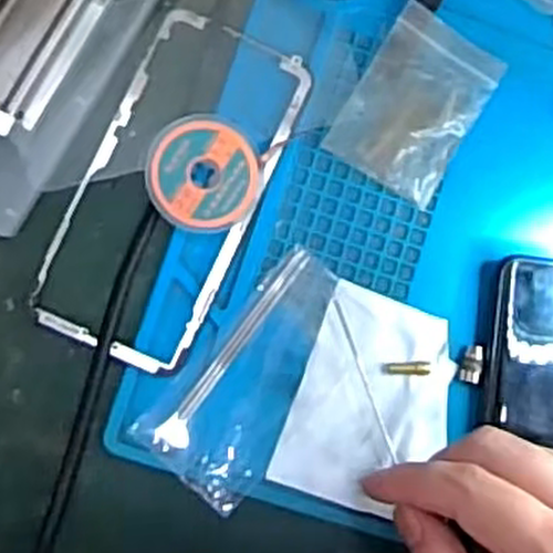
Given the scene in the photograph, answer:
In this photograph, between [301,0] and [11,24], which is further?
[301,0]

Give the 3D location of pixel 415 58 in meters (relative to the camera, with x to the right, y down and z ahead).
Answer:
(0.059, -0.093, 0.373)

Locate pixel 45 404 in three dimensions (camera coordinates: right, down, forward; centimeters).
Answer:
(-9.0, 5.0, 35.6)

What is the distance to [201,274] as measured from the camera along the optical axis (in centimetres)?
36.5

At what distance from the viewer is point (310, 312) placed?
1.206 feet

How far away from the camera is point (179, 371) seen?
36.0 cm

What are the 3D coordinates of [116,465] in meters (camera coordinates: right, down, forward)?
(-0.063, 0.075, 0.359)

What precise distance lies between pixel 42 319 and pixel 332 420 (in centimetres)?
12.3

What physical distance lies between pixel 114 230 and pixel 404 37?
146mm

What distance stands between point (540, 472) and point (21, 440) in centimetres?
19.7

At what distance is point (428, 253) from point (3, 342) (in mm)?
176

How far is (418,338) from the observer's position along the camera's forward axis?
0.370m

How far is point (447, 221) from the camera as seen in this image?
14.79 inches

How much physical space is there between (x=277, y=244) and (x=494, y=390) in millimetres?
108

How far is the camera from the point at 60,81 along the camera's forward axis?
13.64 inches

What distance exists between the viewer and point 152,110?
36.5cm

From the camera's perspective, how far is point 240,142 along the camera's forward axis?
35.7cm

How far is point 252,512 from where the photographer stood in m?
0.366

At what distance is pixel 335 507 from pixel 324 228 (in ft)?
0.375
